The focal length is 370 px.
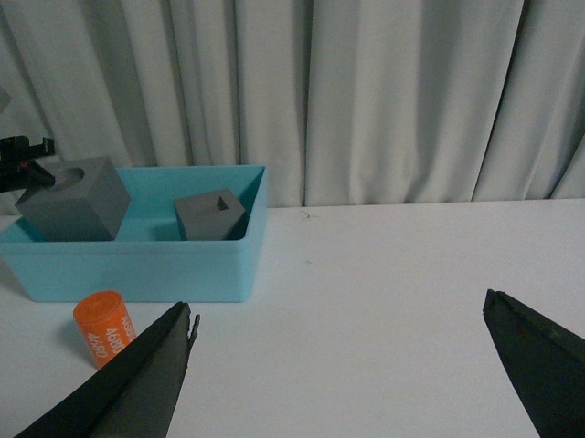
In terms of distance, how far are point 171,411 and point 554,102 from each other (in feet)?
2.320

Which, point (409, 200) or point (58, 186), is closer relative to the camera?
point (58, 186)

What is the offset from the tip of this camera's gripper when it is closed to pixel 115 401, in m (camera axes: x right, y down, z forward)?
(-0.040, 0.010, -0.035)

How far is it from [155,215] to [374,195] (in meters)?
0.415

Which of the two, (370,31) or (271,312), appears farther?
(370,31)

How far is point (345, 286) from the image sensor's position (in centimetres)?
51.0

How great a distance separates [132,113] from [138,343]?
0.630 meters

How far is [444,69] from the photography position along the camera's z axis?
56.6 cm

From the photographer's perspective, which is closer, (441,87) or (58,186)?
(58,186)

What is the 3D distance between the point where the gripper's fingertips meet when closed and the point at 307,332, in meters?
0.355

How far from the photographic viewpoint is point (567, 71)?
0.551 m

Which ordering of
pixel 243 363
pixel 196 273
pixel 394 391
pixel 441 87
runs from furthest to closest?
1. pixel 441 87
2. pixel 196 273
3. pixel 243 363
4. pixel 394 391

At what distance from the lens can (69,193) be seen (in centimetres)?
45.0

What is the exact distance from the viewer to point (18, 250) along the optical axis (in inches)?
17.19

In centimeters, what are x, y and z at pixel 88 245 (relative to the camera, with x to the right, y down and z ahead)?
(-24.4, 2.7, 43.0)

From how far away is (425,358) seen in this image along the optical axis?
15.78 inches

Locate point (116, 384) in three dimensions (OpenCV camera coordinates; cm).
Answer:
(-3.4, 3.1, 6.9)

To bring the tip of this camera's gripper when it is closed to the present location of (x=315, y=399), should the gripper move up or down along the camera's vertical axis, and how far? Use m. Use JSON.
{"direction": "down", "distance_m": 0.154}

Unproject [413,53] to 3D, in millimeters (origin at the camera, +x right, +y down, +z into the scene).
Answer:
(188, -266, 565)

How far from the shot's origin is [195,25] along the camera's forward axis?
52.4 centimetres

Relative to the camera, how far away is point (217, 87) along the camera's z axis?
1.878 feet

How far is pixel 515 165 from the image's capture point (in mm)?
652

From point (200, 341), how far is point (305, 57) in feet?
1.471

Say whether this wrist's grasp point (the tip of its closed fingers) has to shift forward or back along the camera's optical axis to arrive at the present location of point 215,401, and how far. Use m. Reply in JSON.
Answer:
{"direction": "forward", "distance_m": 0.263}

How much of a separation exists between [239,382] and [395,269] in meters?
0.279

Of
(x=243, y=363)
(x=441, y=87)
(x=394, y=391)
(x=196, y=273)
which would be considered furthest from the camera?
(x=441, y=87)

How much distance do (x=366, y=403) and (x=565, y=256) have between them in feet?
1.360
